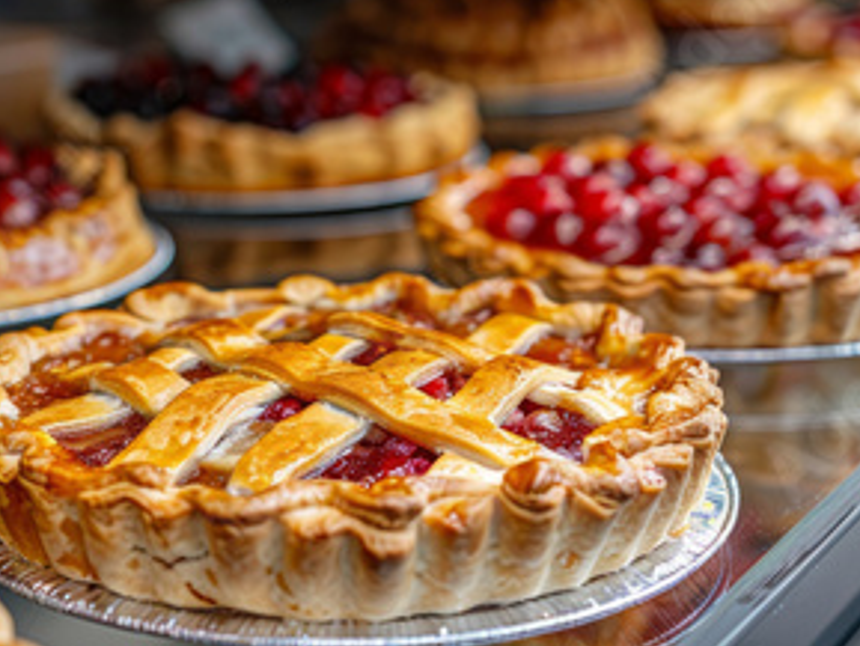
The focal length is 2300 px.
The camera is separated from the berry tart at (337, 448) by 0.678 m.
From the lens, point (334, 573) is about 0.637 m away.
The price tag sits 1.304 m from the camera.
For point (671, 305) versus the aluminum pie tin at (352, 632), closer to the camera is the aluminum pie tin at (352, 632).
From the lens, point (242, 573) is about 0.637 m away.
